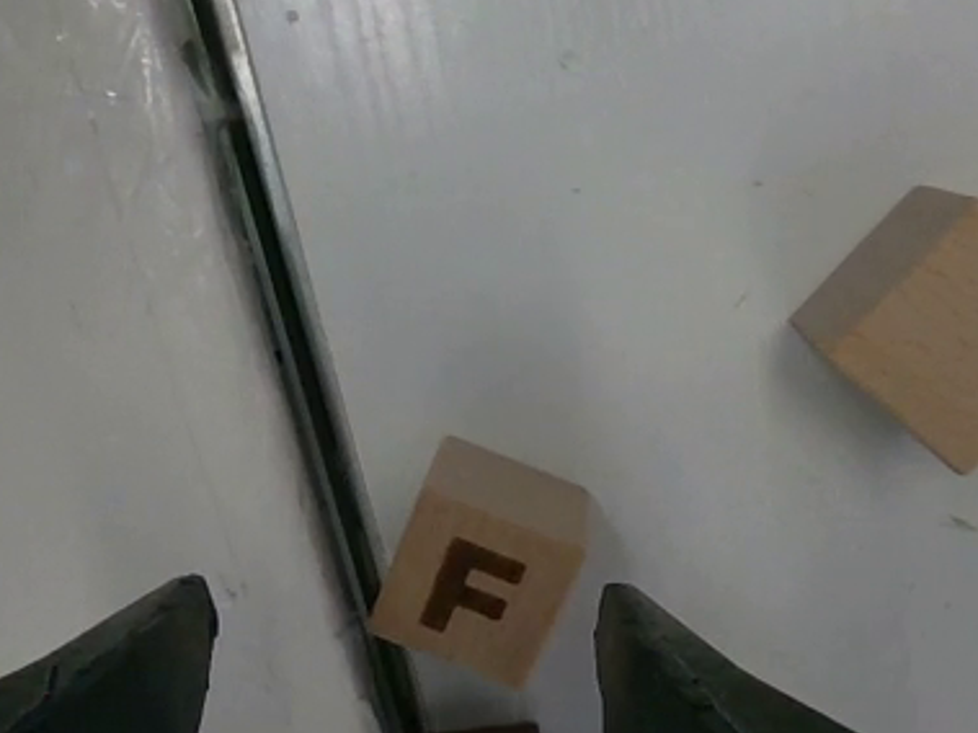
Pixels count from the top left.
**Question:** If this photo were rotated 90 degrees clockwise, would the plain tan cube at [956, 329] end up above or below the lettered tan cube at [481, 566]?
**Answer:** below

**Question:** Would choosing the lettered tan cube at [481, 566] be an error if the request was for whichever of the lettered tan cube at [481, 566] and the plain tan cube at [956, 329] is further left in the image?
**Answer:** no

